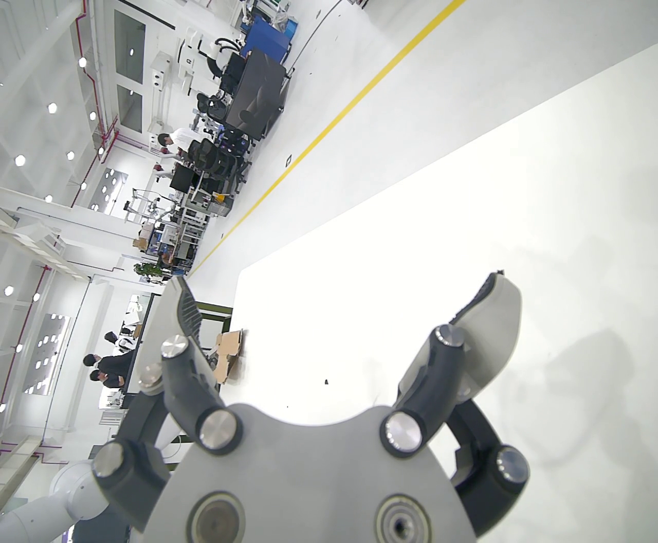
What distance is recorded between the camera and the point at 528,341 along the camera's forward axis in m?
0.19

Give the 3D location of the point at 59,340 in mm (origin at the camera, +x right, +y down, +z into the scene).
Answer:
(-5489, 1687, 4657)

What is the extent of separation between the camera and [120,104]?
17.666 feet

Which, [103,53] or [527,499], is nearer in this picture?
[527,499]

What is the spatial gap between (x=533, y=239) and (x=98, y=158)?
776.5 centimetres

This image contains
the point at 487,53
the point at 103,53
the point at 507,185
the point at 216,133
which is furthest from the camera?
the point at 103,53

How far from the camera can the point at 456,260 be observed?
0.843ft

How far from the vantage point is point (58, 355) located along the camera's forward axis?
447.3 cm

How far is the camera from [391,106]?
4.612 feet

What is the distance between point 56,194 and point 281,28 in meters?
5.59

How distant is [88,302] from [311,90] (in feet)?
20.14

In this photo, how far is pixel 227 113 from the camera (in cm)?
276.3

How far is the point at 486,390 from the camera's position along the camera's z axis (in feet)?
0.67

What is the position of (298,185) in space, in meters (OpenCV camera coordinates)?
(-0.204, -0.613, 2.031)

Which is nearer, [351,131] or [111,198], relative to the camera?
[351,131]

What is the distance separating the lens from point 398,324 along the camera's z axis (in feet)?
0.98

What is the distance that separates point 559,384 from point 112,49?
7.99m

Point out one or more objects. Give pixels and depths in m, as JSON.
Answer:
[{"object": "carton", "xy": [229, 348], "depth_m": 0.703}]
